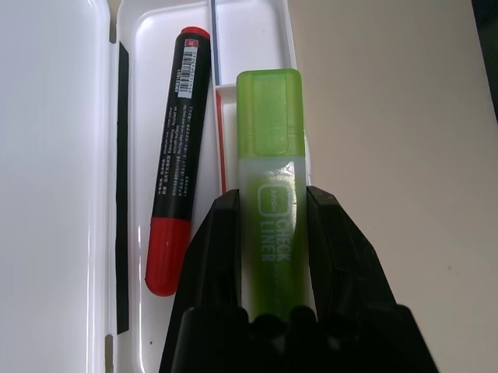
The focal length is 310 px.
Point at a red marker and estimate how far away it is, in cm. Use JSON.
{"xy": [191, 71], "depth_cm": 14.4}
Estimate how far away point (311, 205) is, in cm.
10.3
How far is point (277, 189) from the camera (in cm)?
10.6
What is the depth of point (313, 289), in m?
0.10
